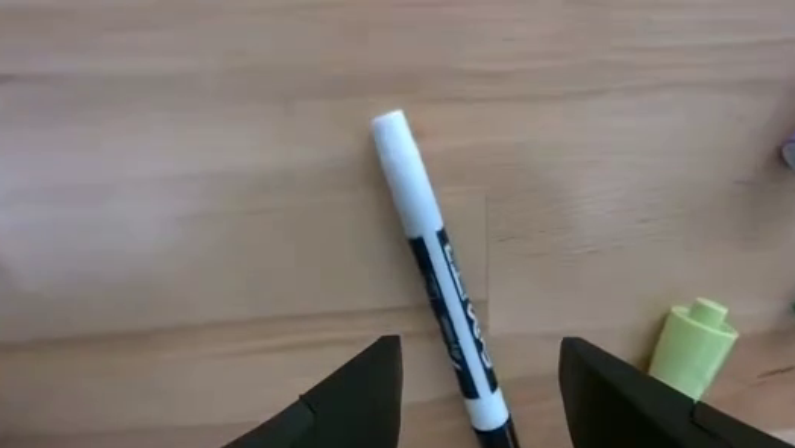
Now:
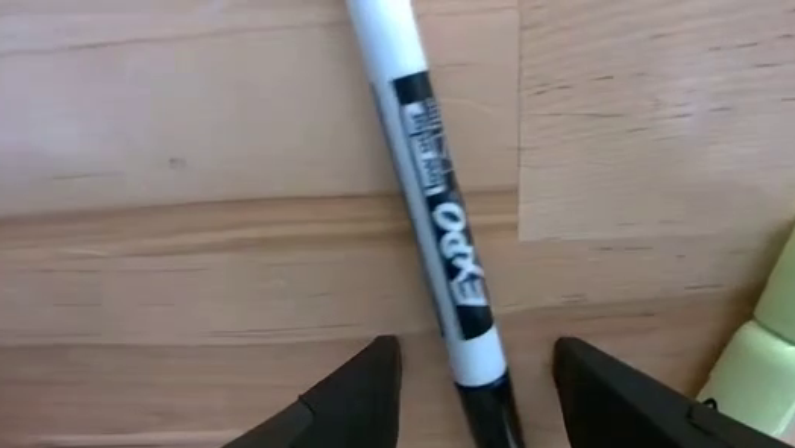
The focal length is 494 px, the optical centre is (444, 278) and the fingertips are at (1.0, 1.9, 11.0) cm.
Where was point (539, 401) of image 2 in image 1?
[537, 443]
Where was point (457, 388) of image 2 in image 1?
[476, 432]
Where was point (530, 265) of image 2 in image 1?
[501, 349]
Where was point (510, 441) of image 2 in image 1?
out of view
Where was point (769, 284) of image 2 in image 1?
[654, 358]
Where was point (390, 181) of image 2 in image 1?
[414, 297]
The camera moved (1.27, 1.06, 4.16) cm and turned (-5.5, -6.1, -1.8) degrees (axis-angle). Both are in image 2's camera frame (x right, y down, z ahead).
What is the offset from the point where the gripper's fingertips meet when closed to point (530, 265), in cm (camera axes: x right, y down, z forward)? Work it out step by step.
In image 1: (501, 349)
Lens distortion: small
Without the rotation = (501, 349) rotated by (5.5, 6.1, 1.8) degrees = (553, 305)
Shift in y = 305 - 265 = 40 px
Pixels from centre = 305 - 278 = 27 px
Depth = (focal length * move down - pixels from centre * move ahead) / shift = (494 * 1.06 - 27 * 4.16) / 40 = (523.64 - 112.32) / 40 = 411.32 / 40 = 10.3 cm
Right of the camera = (x - centre x) * depth / focal length = (530 - 444) * 10.3 / 494 = 1.8 cm
Down from the camera = (y - centre y) * depth / focal length = (265 - 278) * 10.3 / 494 = -0.3 cm
Offset = (right, down, depth) - fingertips = (1.8, -0.3, 10.3) - (1.0, 1.9, 11.0) = (0.8, -2.2, -0.7) cm
Between the fingers? no
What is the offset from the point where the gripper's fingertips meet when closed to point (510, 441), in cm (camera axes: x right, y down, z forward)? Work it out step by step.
In image 1: out of view, so can't triangulate
Estimated depth ≈ 10.1 cm
Right of the camera = (x - centre x) * depth / focal length = (510 - 444) * 10.1 / 494 = 1.3 cm
Down from the camera = (y - centre y) * depth / focal length = (441 - 278) * 10.1 / 494 = 3.3 cm
Offset = (right, down, depth) - fingertips = (1.3, 3.3, 10.1) - (1.0, 1.9, 11.0) = (0.3, 1.4, -0.9) cm
Between the fingers? maybe
